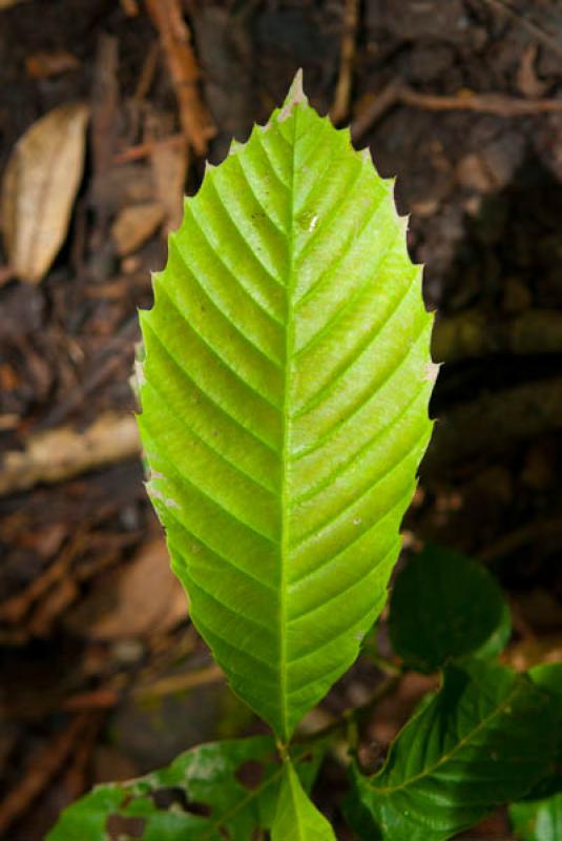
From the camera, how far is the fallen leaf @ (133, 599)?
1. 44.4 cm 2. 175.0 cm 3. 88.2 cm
1
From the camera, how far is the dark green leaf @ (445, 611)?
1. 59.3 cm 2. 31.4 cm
2
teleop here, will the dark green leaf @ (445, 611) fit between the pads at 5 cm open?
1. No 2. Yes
2
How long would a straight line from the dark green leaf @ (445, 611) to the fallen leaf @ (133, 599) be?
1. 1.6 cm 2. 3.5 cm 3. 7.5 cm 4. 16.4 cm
4
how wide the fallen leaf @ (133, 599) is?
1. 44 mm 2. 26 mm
2
